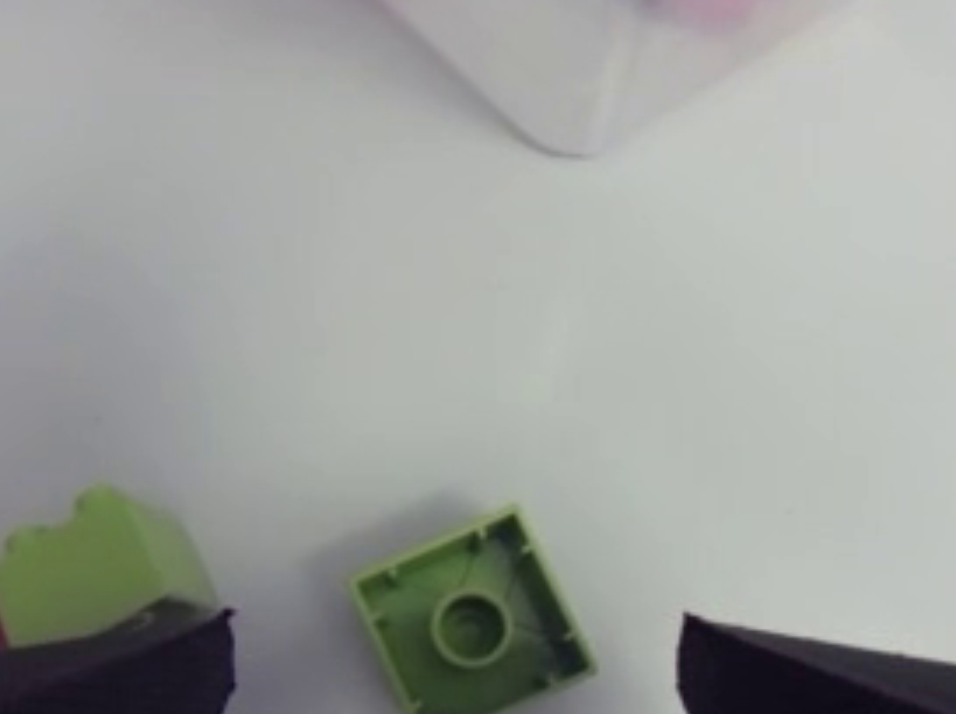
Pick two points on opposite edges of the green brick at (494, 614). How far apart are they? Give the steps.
Real size ≈ 3.2 cm
Edge pixels: (383, 663), (557, 588)
Apparent size = sqrt((557 - 383)^2 + (663 - 588)^2) = 189 px
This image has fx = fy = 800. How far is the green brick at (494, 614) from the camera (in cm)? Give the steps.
Depth = focal length * real size / apparent size = 800 * 3.2 / 189 = 13.5 cm
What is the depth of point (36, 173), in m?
0.177
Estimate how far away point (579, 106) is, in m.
0.181
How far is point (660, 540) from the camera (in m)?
0.153
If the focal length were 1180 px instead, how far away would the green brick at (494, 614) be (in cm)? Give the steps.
Depth = focal length * real size / apparent size = 1180 * 3.2 / 189 = 20.0 cm
